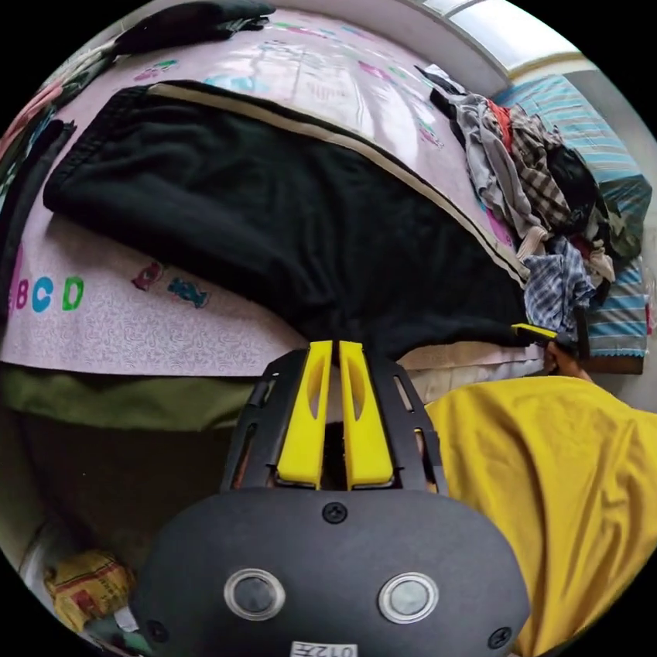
[INFO] the black sweatpants at pixel (278, 210) z-depth (mm): 241
[INFO] dist the surface at (193, 382) to the surface at (274, 233) (mm): 187
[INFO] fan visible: nope
